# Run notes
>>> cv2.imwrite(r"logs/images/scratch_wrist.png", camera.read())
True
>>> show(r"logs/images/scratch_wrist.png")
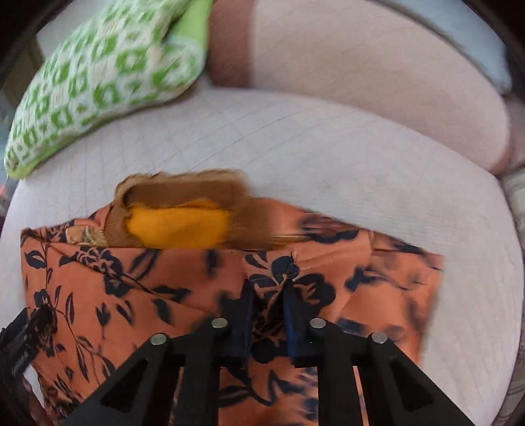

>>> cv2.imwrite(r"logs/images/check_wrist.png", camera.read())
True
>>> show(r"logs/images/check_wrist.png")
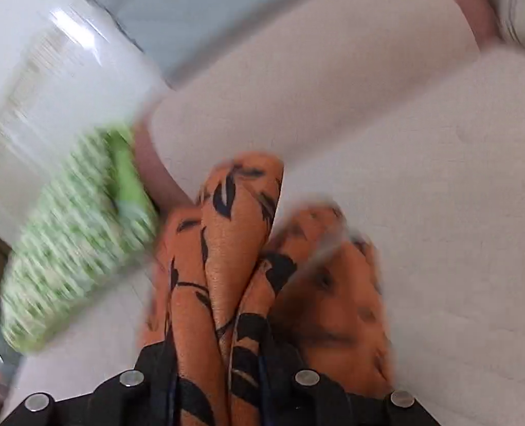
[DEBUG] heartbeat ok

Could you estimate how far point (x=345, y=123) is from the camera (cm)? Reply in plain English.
About 49.3 cm from the camera.
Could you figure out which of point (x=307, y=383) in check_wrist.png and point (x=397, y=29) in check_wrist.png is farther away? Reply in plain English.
Point (x=397, y=29) in check_wrist.png, I'd say.
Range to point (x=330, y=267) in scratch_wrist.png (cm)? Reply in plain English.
The depth is 13.3 cm.
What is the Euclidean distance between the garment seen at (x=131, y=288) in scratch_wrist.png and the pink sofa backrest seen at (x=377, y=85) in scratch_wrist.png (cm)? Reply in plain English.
approx 41.1 cm
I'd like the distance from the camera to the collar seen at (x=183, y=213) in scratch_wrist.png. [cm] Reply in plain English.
The collar seen at (x=183, y=213) in scratch_wrist.png sits about 14.9 cm away.
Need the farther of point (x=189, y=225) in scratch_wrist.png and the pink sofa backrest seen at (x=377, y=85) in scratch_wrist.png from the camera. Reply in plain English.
It would be the pink sofa backrest seen at (x=377, y=85) in scratch_wrist.png.
